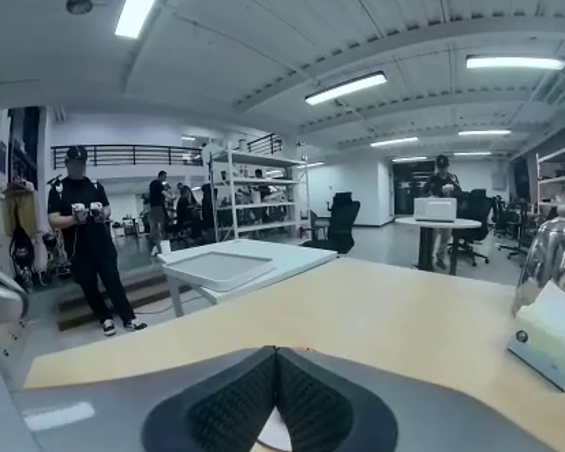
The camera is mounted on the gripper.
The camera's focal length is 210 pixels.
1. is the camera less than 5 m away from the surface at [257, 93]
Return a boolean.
True
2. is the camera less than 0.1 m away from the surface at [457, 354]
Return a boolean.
False
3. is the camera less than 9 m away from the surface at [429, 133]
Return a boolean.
True
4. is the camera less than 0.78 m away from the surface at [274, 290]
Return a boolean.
True
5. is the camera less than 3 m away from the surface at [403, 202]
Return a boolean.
False
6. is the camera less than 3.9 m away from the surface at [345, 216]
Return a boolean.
True
